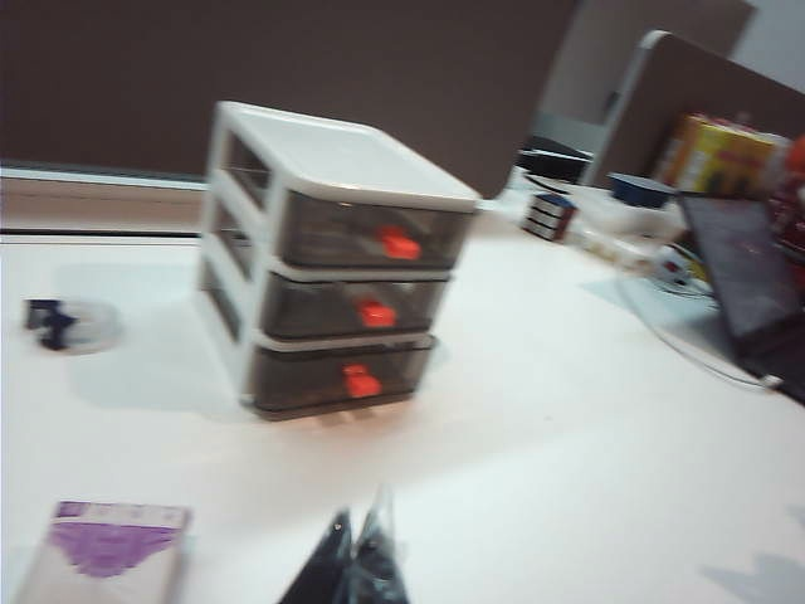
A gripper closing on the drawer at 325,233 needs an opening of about 1.5 inches.
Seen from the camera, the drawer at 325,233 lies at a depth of 12.6 inches.
